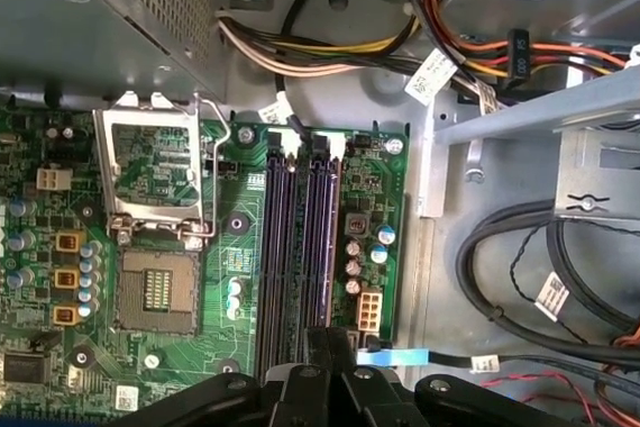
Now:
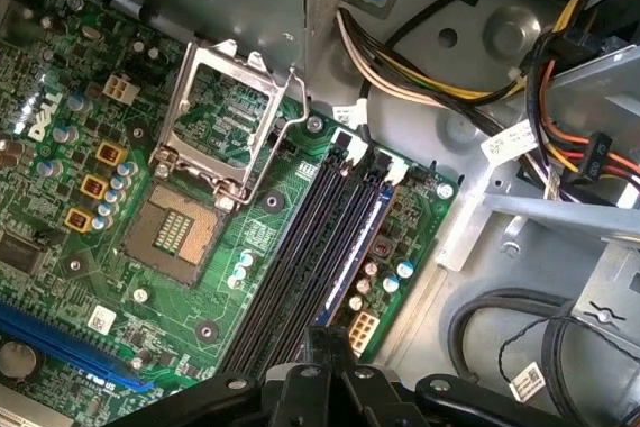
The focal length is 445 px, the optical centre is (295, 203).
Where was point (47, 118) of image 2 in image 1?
[0, 232]
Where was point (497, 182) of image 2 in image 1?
[442, 116]
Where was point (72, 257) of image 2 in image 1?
[76, 352]
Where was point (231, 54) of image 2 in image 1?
[135, 104]
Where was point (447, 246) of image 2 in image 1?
[421, 196]
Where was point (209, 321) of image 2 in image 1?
[226, 359]
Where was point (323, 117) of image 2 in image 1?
[251, 124]
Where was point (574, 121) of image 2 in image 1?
[488, 29]
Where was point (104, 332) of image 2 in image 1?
[134, 408]
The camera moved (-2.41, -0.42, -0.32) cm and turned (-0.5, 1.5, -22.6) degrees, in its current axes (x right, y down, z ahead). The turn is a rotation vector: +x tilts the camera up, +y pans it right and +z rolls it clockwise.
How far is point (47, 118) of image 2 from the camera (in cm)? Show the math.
Same point in image 1: (0, 232)
Lens distortion: small
With the camera's turn undone = (0, 232) rotated by (0.5, -1.5, 22.6) degrees = (-4, 109)
Disparity in x = -4 - 47 = -51 px
Pixels from centre = -4 - 295 = -299 px
Depth = (focal length × move right - pixels from centre × move ahead) / disparity = (445 × (-2.41) - (-299) × (-0.32)) / (-51) = (-1072.45 - 95.68) / (-51) = -1168.13 / (-51) = 22.9 cm
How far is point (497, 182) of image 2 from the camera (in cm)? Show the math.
Same point in image 1: (442, 116)
Lens distortion: small
With the camera's turn undone = (442, 116) rotated by (0.5, -1.5, 22.6) degrees = (452, 173)
Disparity in x = 452 - 497 = -45 px
Pixels from centre = 452 - 295 = 157 px
Depth = (focal length × move right - pixels from centre × move ahead) / disparity = (445 × (-2.41) - 157 × (-0.32)) / (-45) = (-1072.45 - (-50.24)) / (-45) = -1022.21 / (-45) = 22.7 cm
